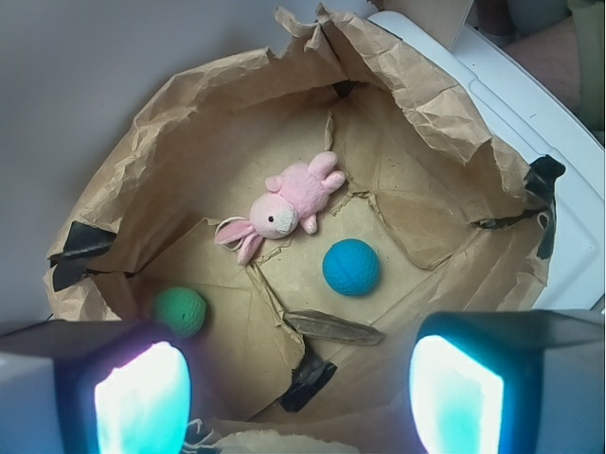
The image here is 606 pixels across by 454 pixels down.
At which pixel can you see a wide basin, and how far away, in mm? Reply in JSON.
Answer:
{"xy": [519, 113], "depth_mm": 235}

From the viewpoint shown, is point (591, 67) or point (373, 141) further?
point (591, 67)

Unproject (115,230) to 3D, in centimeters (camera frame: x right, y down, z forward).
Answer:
(-9.8, -0.1, 17.4)

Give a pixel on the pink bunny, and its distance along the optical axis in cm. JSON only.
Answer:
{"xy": [289, 207], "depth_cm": 22.5}

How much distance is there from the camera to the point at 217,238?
0.779 feet

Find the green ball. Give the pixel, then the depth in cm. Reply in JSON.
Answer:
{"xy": [181, 310], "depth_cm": 23.3}

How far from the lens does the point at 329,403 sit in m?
0.224

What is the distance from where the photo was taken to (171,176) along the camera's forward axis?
0.238 m

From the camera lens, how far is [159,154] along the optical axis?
0.206m

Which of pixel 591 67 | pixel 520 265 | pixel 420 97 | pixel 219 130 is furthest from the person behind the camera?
pixel 591 67

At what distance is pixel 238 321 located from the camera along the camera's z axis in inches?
9.63

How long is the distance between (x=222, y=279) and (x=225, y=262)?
14 mm

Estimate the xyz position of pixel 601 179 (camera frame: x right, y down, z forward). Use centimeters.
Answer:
(24.2, -4.0, 21.4)

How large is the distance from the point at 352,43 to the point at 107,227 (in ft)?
0.534

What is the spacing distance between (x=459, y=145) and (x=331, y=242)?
0.121m

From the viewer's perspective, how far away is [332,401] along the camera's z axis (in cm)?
22.3

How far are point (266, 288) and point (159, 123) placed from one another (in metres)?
0.137

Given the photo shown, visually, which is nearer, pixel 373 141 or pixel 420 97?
pixel 420 97

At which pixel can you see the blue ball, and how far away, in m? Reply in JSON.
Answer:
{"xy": [350, 268], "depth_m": 0.208}

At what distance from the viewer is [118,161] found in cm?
17.8

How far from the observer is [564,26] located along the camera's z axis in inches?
12.66
